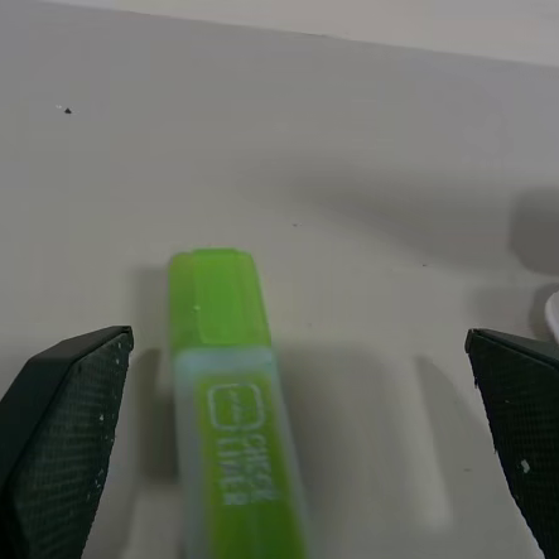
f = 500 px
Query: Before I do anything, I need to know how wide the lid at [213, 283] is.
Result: Roughly 2.0 centimeters.
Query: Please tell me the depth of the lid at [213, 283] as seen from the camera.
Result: Roughly 11.2 centimeters.
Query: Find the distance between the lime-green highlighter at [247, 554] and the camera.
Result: Roughly 7.9 centimeters.
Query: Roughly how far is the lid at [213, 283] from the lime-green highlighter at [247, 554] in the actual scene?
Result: Roughly 5.7 centimeters.
